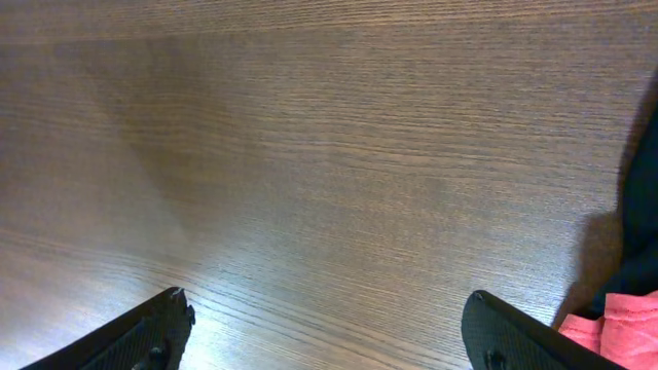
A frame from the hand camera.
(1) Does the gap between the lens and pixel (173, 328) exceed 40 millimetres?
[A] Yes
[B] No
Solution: A
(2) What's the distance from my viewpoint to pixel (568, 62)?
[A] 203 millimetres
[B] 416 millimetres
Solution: A
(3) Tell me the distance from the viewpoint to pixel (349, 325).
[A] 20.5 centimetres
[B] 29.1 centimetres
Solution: B
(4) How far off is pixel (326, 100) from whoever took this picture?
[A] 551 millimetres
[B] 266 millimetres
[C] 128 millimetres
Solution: B
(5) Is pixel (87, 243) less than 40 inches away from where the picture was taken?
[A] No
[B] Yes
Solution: B
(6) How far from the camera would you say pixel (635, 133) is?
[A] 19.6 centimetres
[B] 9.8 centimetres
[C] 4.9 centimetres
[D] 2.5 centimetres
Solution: A
